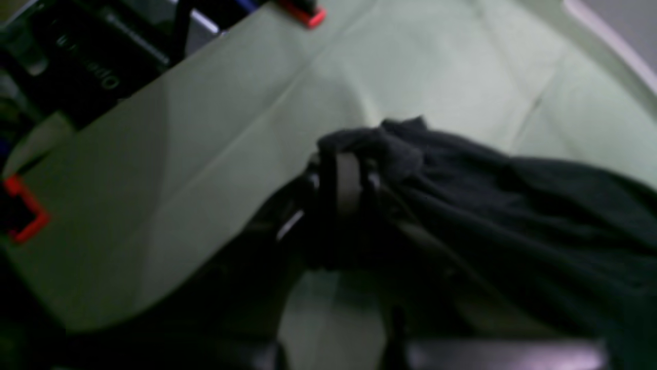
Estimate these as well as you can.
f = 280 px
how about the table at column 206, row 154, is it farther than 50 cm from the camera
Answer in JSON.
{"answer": false}
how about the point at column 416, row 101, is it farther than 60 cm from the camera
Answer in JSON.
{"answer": false}
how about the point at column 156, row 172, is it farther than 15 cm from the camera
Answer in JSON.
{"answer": true}
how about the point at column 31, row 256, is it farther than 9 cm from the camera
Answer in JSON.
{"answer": true}
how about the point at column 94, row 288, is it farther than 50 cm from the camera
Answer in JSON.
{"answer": false}
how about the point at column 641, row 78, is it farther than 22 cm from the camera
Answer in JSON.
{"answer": true}
